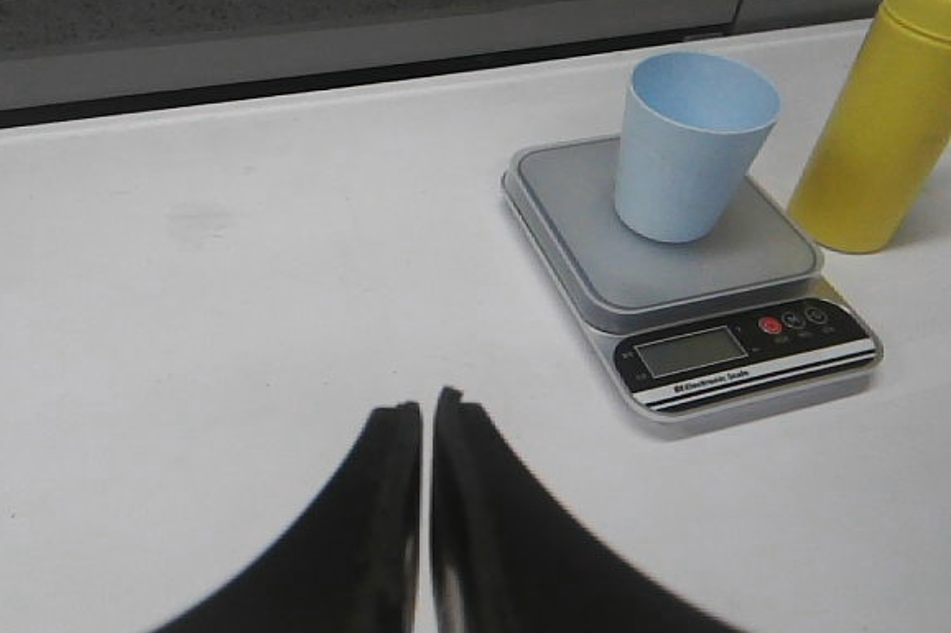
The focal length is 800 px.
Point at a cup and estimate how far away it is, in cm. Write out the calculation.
Position in the image: (691, 142)
Edges: (684, 242), (709, 55)
Span in the image = √((709 - 684)² + (242 - 55)²) = 189 px
Physical span ≈ 10.0 cm
Distance = focal length · physical span / span in the image = 800 · 10.0 / 189 = 42.3 cm
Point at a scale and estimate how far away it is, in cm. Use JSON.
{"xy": [688, 268], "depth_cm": 43.6}
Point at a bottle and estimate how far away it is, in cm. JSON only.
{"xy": [884, 104], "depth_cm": 46.0}
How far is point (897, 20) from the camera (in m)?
0.437
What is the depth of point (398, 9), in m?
0.577
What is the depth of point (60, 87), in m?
0.558
